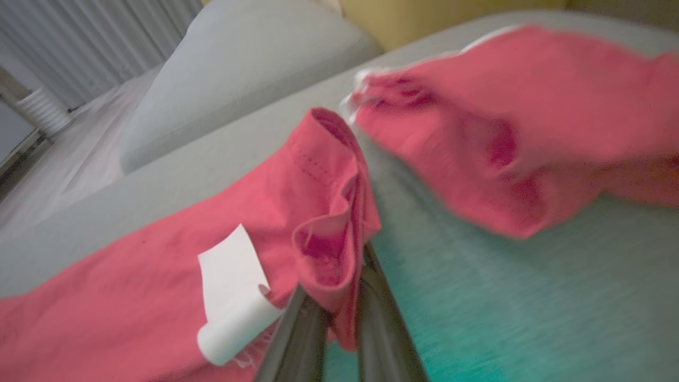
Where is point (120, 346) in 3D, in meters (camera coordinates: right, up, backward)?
(-0.113, -0.069, -0.130)

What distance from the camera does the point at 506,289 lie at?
10.3 cm

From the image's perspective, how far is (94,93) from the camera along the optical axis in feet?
9.612

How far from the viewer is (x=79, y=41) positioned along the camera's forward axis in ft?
8.469

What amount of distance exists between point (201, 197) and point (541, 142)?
0.211 metres

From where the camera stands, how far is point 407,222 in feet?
0.437

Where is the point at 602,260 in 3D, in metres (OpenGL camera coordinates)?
(0.104, -0.019, -0.100)

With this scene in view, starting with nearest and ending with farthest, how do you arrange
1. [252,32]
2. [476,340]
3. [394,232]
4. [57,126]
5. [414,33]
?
[476,340]
[394,232]
[414,33]
[252,32]
[57,126]

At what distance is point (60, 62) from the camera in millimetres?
2647

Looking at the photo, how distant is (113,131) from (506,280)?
95.65 inches

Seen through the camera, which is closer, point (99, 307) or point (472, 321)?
point (472, 321)

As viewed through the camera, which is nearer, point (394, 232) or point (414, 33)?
point (394, 232)

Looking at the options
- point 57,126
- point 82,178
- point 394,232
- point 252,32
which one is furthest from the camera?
point 57,126

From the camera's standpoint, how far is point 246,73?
472 millimetres

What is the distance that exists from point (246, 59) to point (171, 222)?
453mm

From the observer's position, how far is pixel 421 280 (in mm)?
113

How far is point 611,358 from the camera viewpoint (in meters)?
0.082

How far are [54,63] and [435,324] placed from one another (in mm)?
4365

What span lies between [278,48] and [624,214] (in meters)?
0.557

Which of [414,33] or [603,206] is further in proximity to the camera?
[414,33]

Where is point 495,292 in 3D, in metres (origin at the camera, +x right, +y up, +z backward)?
(0.062, -0.032, -0.103)

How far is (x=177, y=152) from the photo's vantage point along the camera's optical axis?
0.288 meters

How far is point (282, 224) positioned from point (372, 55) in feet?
1.541
